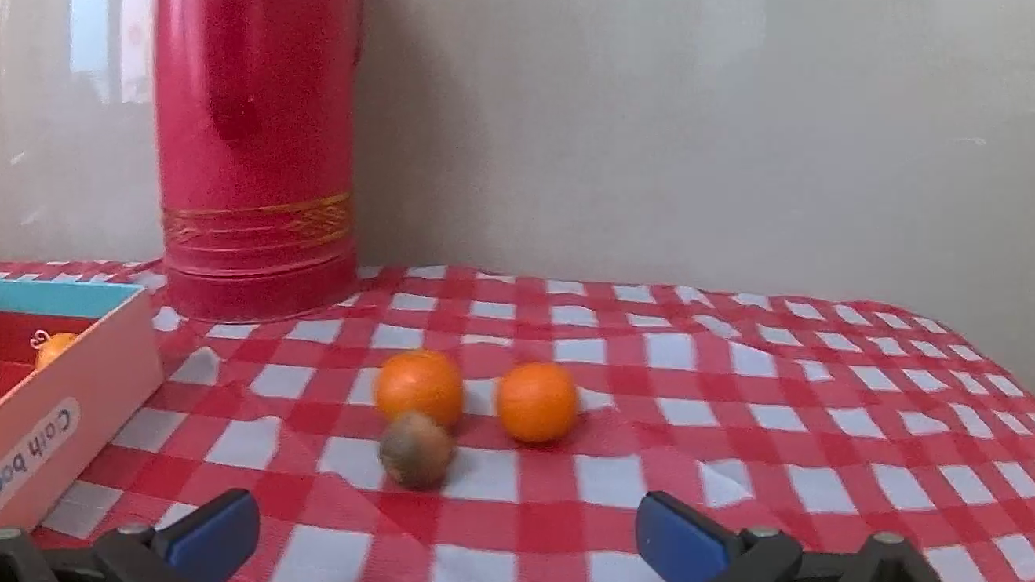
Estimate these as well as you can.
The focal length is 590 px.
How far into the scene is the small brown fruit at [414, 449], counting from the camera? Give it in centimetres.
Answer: 22
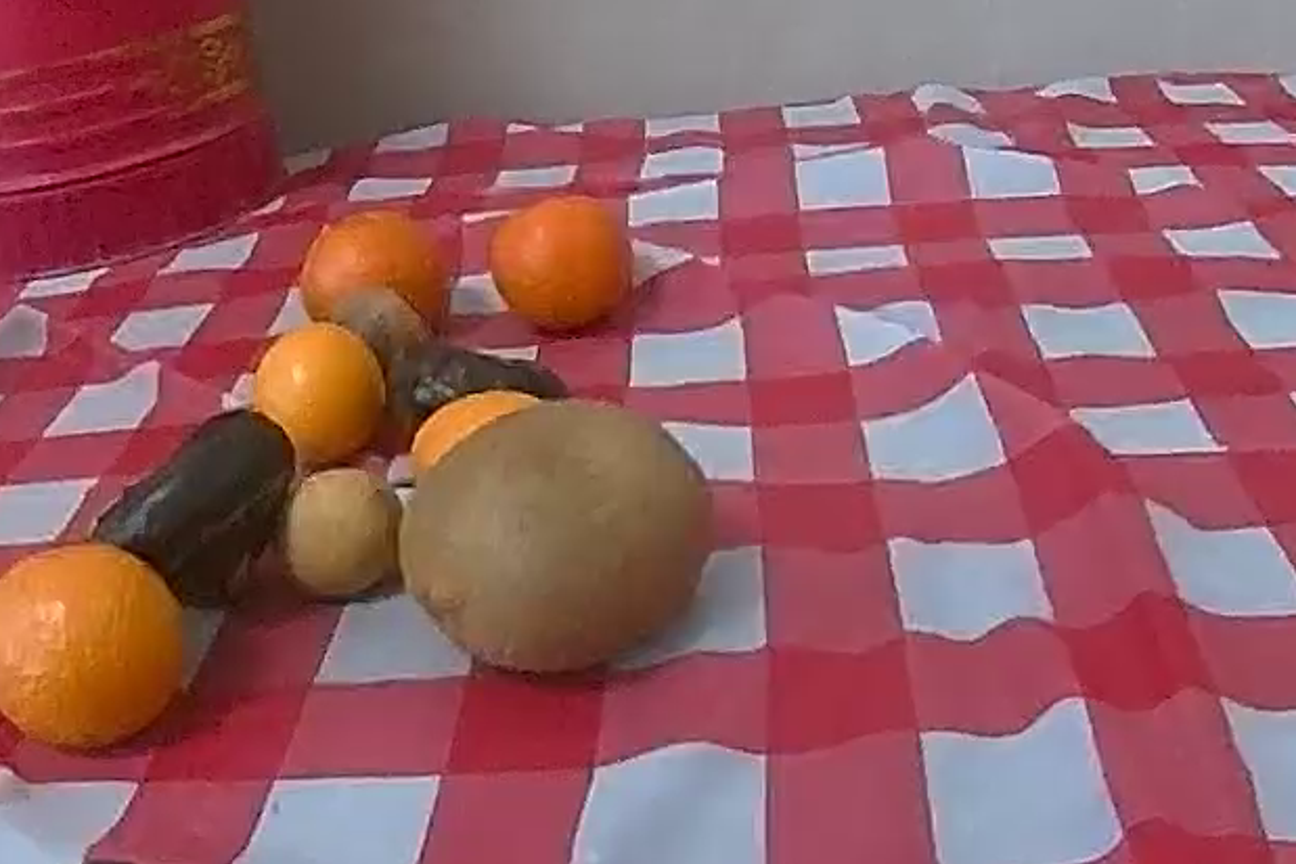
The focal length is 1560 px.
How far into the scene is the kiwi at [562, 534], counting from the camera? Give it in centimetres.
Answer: 27
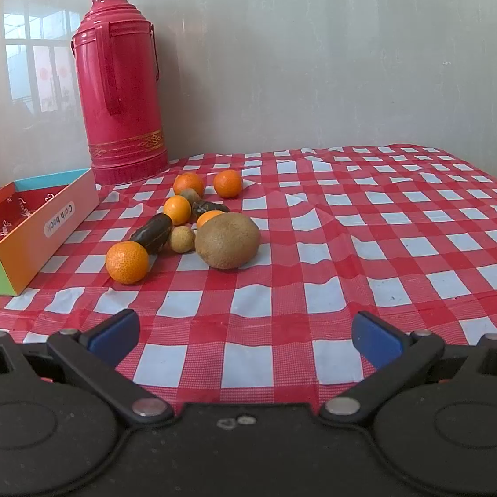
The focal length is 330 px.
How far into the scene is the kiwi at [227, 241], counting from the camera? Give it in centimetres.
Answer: 27
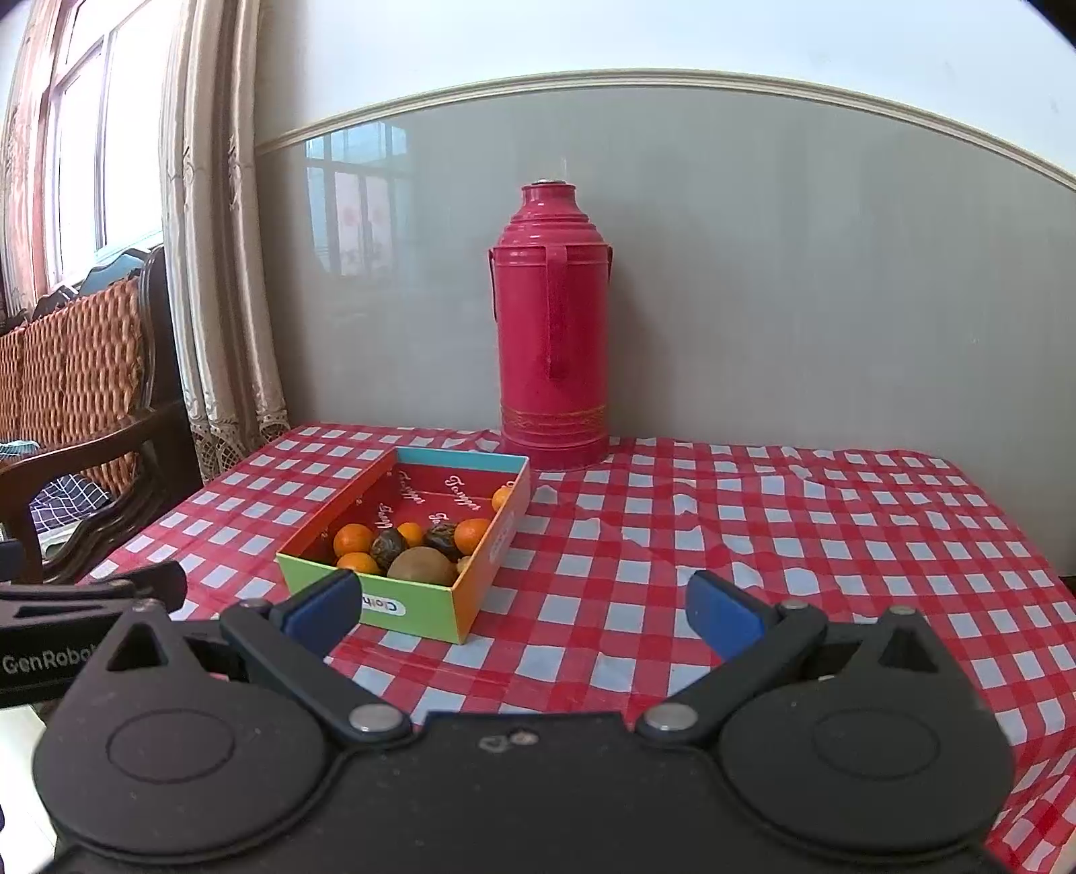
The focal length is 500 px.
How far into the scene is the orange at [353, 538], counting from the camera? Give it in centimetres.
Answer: 44
